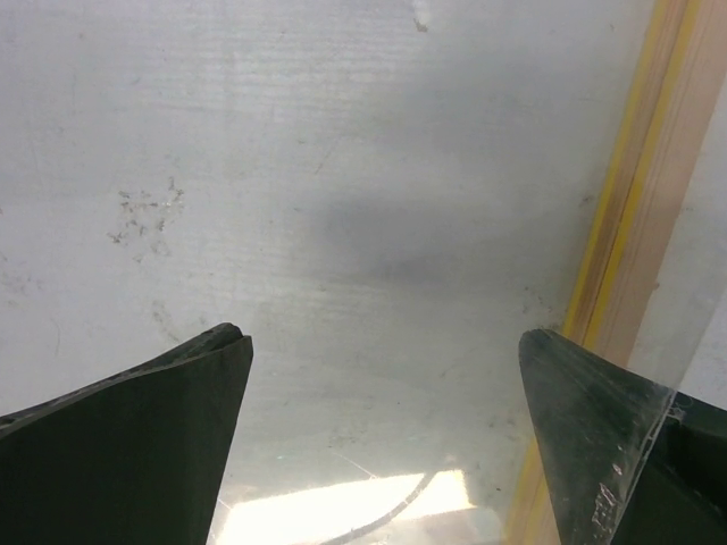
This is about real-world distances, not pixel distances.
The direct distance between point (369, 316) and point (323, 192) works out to 0.054 m.
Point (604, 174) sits 0.176 m from the camera.
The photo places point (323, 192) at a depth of 0.189 m.
